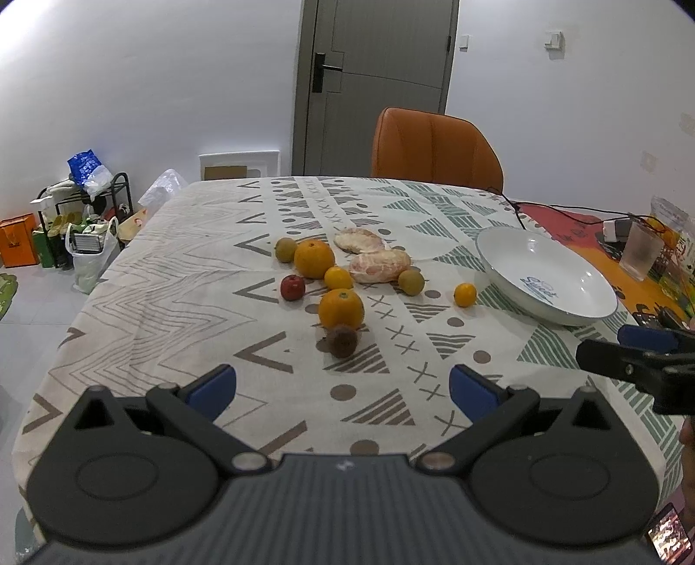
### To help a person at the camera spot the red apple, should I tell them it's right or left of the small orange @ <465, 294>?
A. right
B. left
B. left

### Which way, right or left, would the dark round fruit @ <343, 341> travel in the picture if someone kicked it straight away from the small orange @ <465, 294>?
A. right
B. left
B. left

